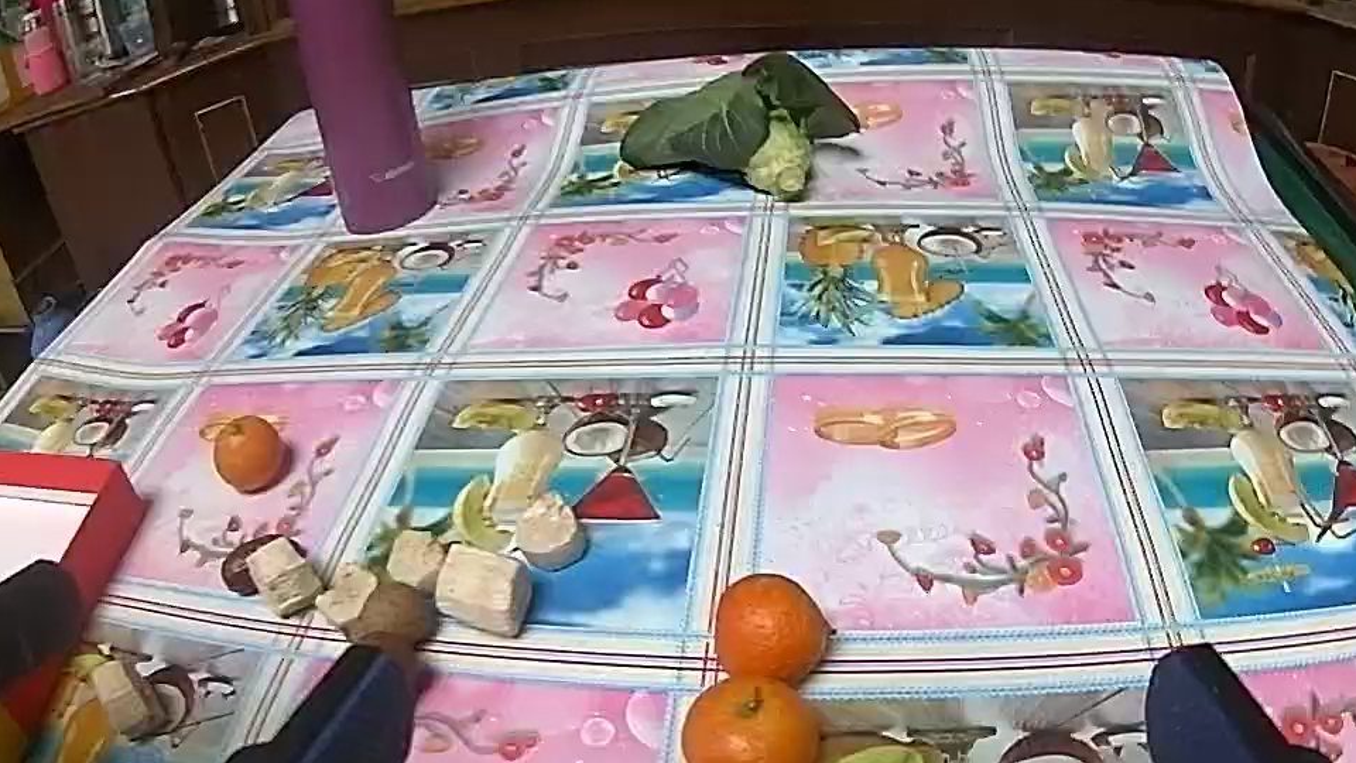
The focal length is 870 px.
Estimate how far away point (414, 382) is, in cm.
37.0
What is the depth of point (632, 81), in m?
0.599
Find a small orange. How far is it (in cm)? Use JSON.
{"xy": [774, 635], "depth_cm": 23.1}
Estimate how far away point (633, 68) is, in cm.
61.3
